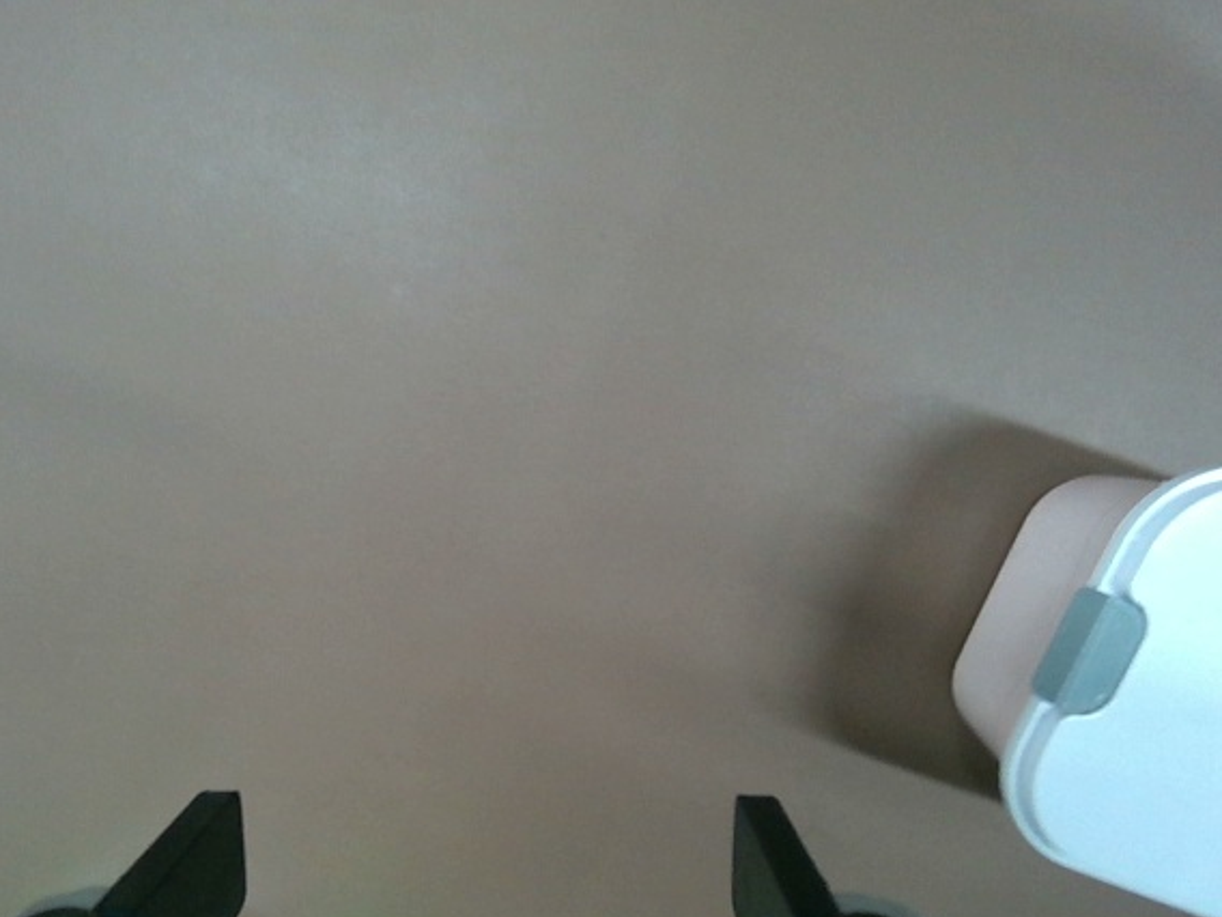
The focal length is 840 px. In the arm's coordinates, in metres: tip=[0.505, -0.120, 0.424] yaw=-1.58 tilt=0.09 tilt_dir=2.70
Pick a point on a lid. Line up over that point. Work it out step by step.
Lid: at (1115, 756)
Where the gripper would land: (549, 507)
Gap right in the picture ~ 0.306 m
Gap up in the picture ~ -0.117 m
Picture right, in the arm's axes = (cos(yaw), sin(yaw)) = (cos(-1.58), sin(-1.58)) = (-0.009, -1.000)
Picture up, in the arm's axes = (-sin(yaw), cos(yaw)) = (1.000, -0.009)
Move = gap right * picture right + gap up * picture up = 0.306 * (-0.009, -1.000) + (-0.117) * (1.000, -0.009) = (-0.120, -0.305) m
Goal = tip + move = (0.505, -0.120) + (-0.120, -0.305) = (0.385, -0.425) m
Distance to move = sqrt((-0.120)**2 + (-0.305)**2) = 0.328 m
Lined up before moving (within 0.02 m)? 0.328 >= 0.02, so no
